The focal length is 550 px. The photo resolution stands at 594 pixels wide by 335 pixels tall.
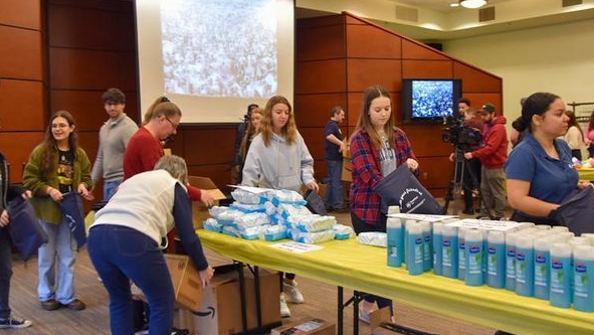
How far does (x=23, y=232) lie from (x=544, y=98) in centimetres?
291

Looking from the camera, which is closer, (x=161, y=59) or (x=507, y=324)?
(x=507, y=324)

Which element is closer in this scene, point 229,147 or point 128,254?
point 128,254

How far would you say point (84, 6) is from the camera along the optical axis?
7.52m

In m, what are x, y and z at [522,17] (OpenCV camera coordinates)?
(4.28, -2.85, 10.32)

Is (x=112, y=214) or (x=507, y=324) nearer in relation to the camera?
(x=507, y=324)

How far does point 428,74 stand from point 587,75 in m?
3.30

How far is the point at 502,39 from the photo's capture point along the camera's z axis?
11.5m

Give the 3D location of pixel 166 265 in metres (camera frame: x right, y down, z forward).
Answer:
(-0.58, 0.43, 2.44)

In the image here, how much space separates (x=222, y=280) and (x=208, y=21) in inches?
195

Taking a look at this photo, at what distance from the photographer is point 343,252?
2.39m

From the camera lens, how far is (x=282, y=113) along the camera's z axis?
3.34 meters

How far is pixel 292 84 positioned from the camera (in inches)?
328

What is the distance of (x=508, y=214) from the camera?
7.36 meters

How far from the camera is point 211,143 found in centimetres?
848

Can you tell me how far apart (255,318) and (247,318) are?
6cm

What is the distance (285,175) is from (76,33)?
5381 mm

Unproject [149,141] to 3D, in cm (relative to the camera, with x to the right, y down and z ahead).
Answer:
(-84, -15, 310)

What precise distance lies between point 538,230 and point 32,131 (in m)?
5.39

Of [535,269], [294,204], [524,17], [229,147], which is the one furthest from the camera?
[524,17]

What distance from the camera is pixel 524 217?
2369 mm

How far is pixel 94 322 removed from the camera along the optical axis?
12.1 ft

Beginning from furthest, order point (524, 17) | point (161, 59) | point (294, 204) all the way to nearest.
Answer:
point (524, 17)
point (161, 59)
point (294, 204)
